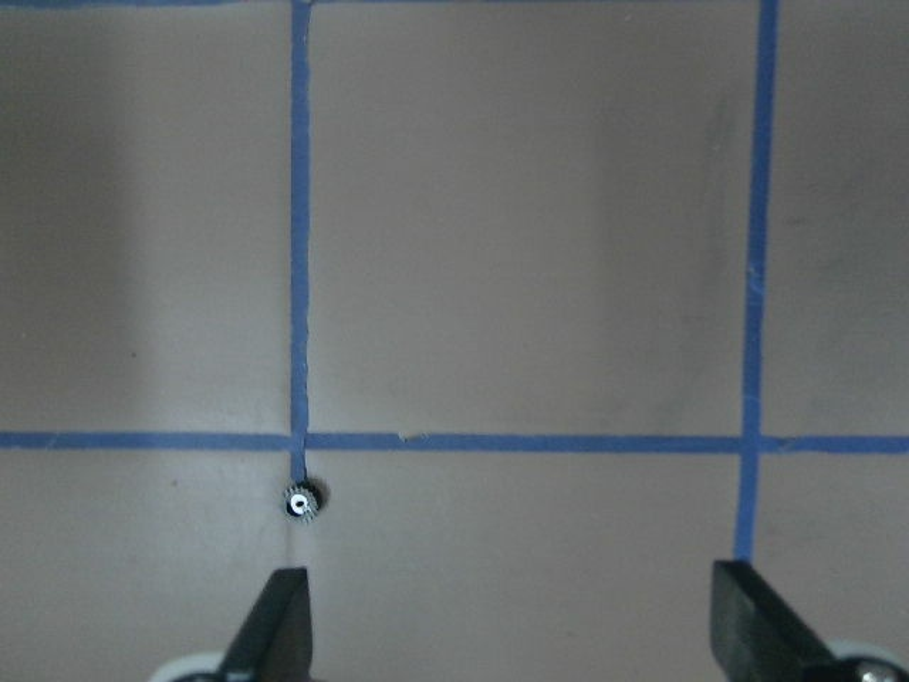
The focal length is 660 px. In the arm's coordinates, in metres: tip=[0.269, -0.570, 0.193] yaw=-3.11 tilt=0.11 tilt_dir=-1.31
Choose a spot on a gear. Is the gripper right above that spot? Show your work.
Gear: at (301, 498)
Where the gripper would land: (490, 446)
Error right in the image ≈ -0.105 m
Error up in the image ≈ -0.027 m
Image right, in the arm's axes = (cos(yaw), sin(yaw)) = (cos(-3.11), sin(-3.11)) = (-1.000, -0.032)
Image up, in the arm's axes = (-sin(yaw), cos(yaw)) = (0.032, -1.000)
Move = error right × image right + error up × image up = -0.105 × (-1.000, -0.032) + (-0.027) × (0.032, -1.000) = (0.104, 0.030) m
New position = tip + move = (0.269, -0.570) + (0.104, 0.030) = (0.373, -0.540) m
Distance to move = √(0.104² + 0.030²) = 0.108 m
Lined up (within 0.02 m)? 0.108 ≥ 0.02, so no
